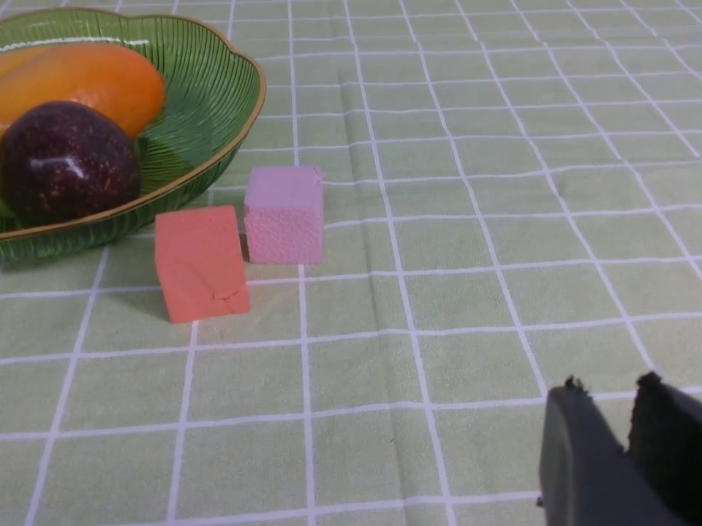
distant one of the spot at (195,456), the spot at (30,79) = spot at (30,79)
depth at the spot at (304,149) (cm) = 40.4
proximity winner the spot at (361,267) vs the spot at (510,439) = spot at (510,439)
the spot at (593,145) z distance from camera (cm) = 40.9
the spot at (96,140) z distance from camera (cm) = 30.5
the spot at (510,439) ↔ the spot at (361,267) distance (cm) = 11.2
